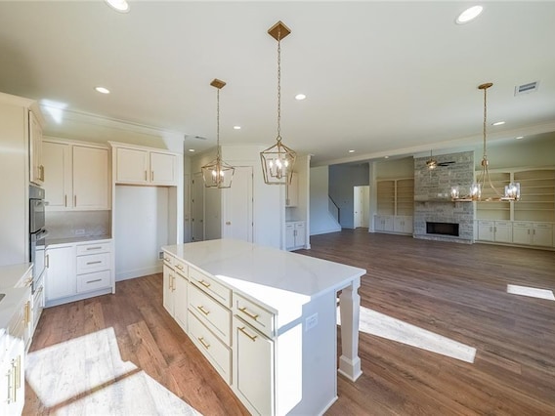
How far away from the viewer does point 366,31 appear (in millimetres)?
2049

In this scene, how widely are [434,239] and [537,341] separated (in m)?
6.58

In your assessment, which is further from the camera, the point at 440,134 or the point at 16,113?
the point at 440,134

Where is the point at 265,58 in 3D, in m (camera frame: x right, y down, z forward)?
(-0.13, -1.50, 2.35)

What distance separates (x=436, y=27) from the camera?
2.05 meters

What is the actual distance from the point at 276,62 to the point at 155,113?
90.8 inches

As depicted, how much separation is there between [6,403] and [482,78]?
5.01 meters

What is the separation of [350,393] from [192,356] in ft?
4.56

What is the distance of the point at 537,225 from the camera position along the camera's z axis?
23.0 feet

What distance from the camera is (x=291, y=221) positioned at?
7.31 meters

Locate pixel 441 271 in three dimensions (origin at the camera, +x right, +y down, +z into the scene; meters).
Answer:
(3.23, 1.27, 4.91)

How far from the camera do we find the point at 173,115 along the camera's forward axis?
3787 millimetres

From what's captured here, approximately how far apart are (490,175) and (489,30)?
7458 millimetres

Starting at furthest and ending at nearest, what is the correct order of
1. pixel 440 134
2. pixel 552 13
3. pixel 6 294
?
pixel 440 134
pixel 552 13
pixel 6 294

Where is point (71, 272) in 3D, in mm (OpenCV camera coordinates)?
(-2916, 917, 3156)

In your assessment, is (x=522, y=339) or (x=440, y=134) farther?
(x=440, y=134)

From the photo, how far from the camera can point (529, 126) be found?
5175mm

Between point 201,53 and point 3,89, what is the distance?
2.72 metres

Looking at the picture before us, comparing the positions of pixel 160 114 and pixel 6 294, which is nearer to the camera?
pixel 6 294

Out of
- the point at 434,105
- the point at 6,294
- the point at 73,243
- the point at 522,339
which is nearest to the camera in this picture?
the point at 6,294

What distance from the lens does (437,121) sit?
467 cm

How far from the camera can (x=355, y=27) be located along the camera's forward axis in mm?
1996

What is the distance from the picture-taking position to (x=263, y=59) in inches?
93.1
